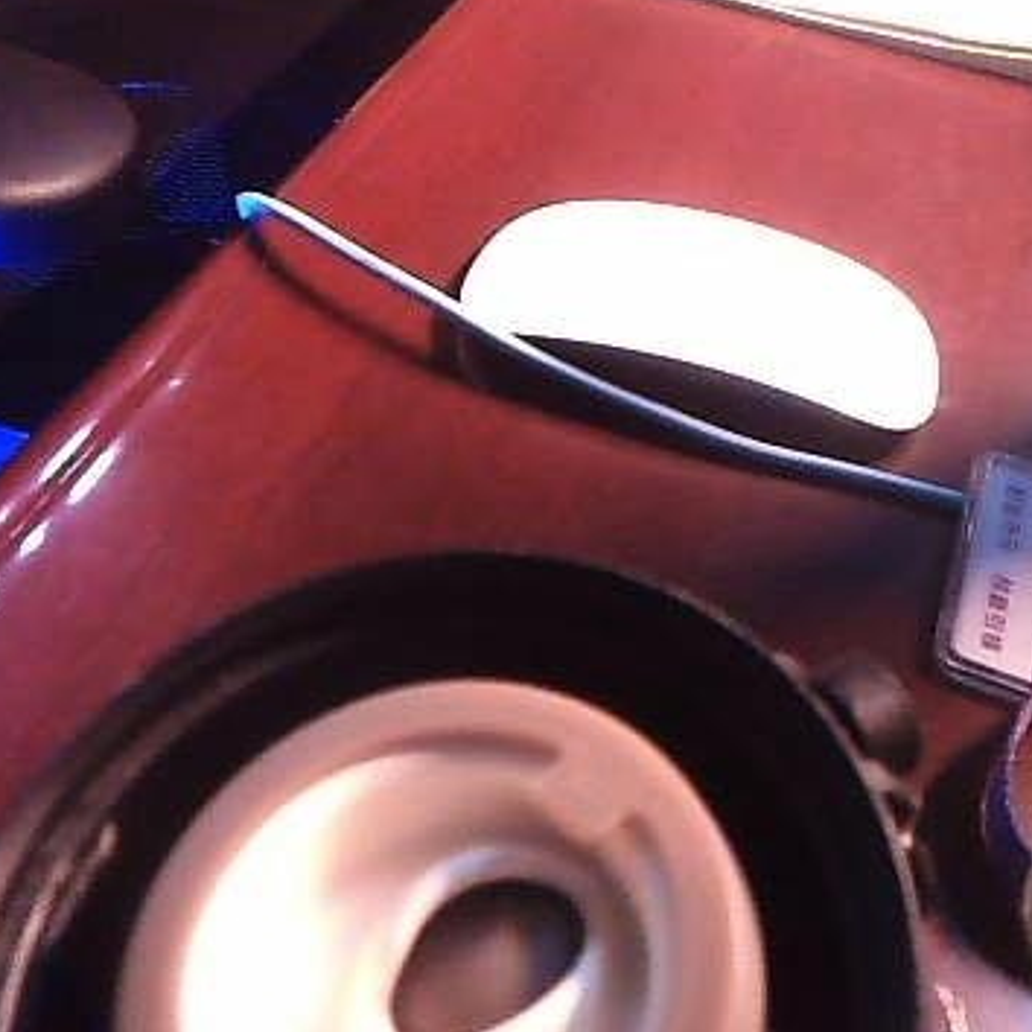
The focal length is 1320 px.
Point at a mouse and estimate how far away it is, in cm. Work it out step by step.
Position in the image: (666, 295)
Edges: (472, 263), (938, 356)
Apparent span = sqrt((938 - 472)^2 + (356 - 263)^2) = 475 px
Physical span: about 11.5 cm
Depth = focal length * physical span / apparent span = 1320 * 11.5 / 475 = 32.0 cm
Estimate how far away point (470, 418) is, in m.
0.29
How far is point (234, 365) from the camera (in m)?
0.29
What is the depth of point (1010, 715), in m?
0.25
